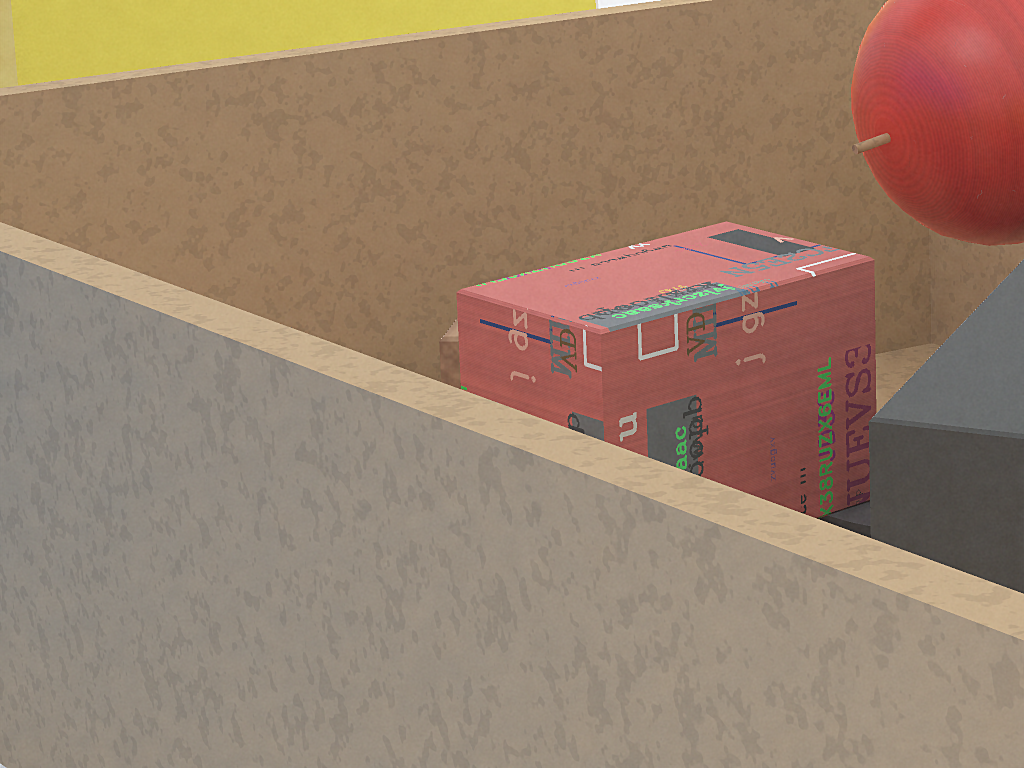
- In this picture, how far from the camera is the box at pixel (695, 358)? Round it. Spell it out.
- Eighty-one centimetres
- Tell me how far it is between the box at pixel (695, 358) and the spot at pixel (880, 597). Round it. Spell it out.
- Thirty-three centimetres
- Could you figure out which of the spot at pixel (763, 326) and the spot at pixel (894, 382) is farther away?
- The spot at pixel (894, 382)
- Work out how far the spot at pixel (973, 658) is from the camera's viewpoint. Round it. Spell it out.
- Forty-seven centimetres
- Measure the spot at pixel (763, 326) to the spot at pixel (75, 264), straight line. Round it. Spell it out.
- Eighteen centimetres
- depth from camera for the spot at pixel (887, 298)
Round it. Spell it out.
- One hundred eleven centimetres
